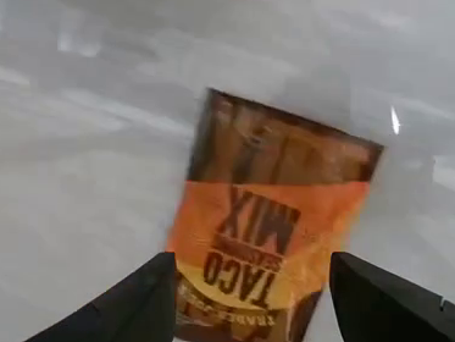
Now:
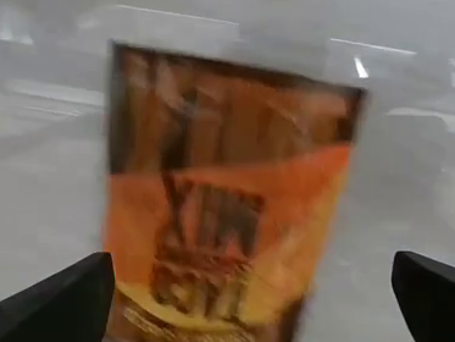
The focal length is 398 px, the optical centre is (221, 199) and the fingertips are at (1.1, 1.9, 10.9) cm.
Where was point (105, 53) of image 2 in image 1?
[202, 94]
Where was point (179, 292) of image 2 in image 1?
[225, 276]
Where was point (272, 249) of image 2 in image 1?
[300, 253]
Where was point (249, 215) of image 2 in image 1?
[287, 224]
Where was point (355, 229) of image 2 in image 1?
[364, 245]
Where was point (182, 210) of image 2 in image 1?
[238, 213]
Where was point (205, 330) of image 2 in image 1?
[238, 309]
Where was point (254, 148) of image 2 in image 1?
[299, 175]
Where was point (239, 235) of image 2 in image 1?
[277, 238]
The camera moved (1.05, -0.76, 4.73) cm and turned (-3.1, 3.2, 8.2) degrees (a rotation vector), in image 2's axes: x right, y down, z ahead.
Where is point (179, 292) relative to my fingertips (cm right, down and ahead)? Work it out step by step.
Match in image 1: (225, 276)
Lens distortion: small
Without the rotation = (225, 276) rotated by (3.1, -3.2, -8.2) degrees = (212, 254)
Parallax in y = 254 − 292 = -38 px
Pixels from centre = 254 − 199 = 55 px
Depth = (focal length × move down − pixels from centre × move ahead) ÷ parallax = (398 × (-0.76) − 55 × 4.73) ÷ (-38) = (-302.48 − 260.15) ÷ (-38) = -562.63 ÷ (-38) = 14.8 cm
Right of the camera = (x − centre x) × depth ÷ focal length = (179 − 221) × 14.8 ÷ 398 = -1.6 cm
Down from the camera = (y − centre y) × depth ÷ focal length = (292 − 199) × 14.8 ÷ 398 = 3.5 cm
From the fingertips = (right, down, depth) − fingertips = (-1.6, 3.5, 14.8) − (1.1, 1.9, 10.9) = (-2.7, 1.6, 3.9) cm
Between the fingers? no
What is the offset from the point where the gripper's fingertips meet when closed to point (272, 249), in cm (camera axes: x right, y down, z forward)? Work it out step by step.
Match in image 1: (300, 253)
Lens distortion: small
Without the rotation = (300, 253) rotated by (3.1, -3.2, -8.2) degrees = (282, 221)
Parallax in y = 221 − 249 = -28 px
Pixels from centre = 221 − 199 = 22 px
Depth = (focal length × move down − pixels from centre × move ahead) ÷ parallax = (398 × (-0.76) − 22 × 4.73) ÷ (-28) = (-302.48 − 104.06) ÷ (-28) = -406.54 ÷ (-28) = 14.5 cm
Right of the camera = (x − centre x) × depth ÷ focal length = (272 − 221) × 14.5 ÷ 398 = 1.9 cm
Down from the camera = (y − centre y) × depth ÷ focal length = (249 − 199) × 14.5 ÷ 398 = 1.8 cm
From the fingertips = (right, down, depth) − fingertips = (1.9, 1.8, 14.5) − (1.1, 1.9, 10.9) = (0.8, -0.1, 3.6) cm
Between the fingers? no
